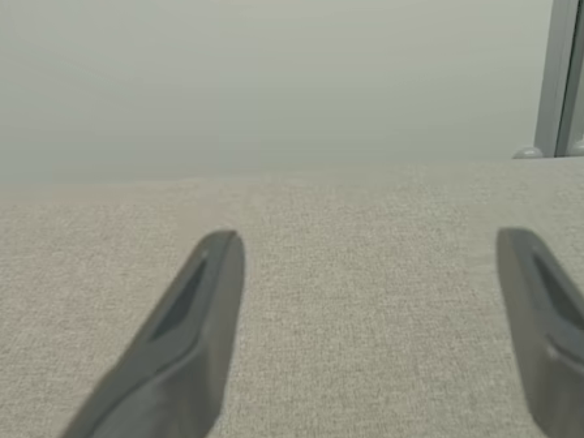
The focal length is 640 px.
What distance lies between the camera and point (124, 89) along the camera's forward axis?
0.709m

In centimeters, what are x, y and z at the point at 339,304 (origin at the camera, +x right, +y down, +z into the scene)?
(2.3, 4.1, 30.4)

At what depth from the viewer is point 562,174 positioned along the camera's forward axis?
1.357 feet

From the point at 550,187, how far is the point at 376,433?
0.232 m

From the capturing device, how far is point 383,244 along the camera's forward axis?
348 millimetres

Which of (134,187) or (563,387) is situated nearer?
(563,387)

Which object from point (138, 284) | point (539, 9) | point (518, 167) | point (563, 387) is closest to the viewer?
point (563, 387)

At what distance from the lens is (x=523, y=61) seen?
0.685 meters

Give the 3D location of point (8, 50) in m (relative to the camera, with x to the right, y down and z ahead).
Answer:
(-0.287, -0.173, 0.690)

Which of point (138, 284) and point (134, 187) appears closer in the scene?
point (138, 284)

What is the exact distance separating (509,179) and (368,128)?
1.083 ft

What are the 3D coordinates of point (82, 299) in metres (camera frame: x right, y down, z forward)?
(-0.101, 0.039, 0.329)

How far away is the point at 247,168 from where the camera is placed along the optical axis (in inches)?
29.61

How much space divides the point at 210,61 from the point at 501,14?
316 millimetres

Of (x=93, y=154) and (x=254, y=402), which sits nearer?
(x=254, y=402)

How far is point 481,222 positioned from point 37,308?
237 mm

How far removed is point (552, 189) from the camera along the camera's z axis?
39.7cm

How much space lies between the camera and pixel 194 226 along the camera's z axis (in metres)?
0.383

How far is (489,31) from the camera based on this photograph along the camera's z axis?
670 millimetres

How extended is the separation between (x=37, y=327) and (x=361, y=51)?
1.566ft

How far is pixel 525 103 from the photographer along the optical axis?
0.711 m

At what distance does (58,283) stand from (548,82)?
1.893 ft

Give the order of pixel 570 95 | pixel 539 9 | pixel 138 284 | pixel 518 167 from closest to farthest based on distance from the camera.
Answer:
pixel 138 284 < pixel 518 167 < pixel 539 9 < pixel 570 95
